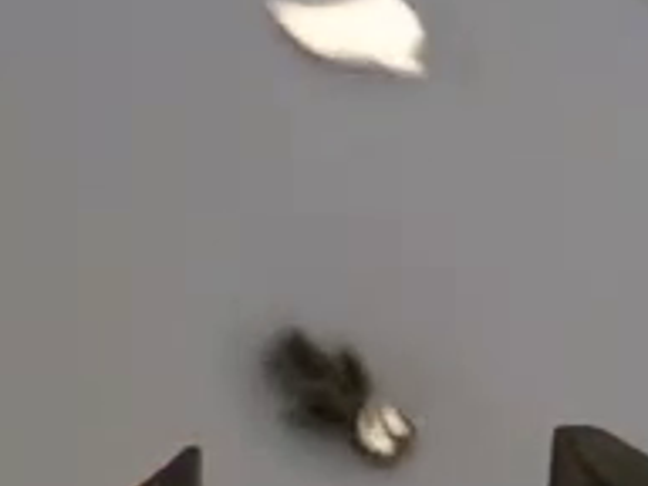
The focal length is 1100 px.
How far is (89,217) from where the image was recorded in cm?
22.9

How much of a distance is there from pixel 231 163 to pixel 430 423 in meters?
0.071

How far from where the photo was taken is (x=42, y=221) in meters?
0.227

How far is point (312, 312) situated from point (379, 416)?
1.10 inches

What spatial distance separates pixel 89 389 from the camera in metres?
0.217

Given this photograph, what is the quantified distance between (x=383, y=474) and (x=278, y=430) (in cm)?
2.4

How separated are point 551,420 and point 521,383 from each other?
0.033 ft

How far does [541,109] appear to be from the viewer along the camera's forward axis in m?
0.265

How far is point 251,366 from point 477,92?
8.7cm

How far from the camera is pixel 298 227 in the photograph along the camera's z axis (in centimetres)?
24.0

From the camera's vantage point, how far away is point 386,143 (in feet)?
0.827

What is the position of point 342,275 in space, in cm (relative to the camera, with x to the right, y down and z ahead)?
(0.3, 0.7, 23.9)

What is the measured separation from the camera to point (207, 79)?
247 mm

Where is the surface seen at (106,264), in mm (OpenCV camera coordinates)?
(-46, 5, 227)

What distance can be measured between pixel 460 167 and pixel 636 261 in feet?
0.151

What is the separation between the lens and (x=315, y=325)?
0.233 meters

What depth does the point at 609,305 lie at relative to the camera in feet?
0.824

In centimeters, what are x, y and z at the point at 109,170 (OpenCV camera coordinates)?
(-4.7, -1.5, 23.4)
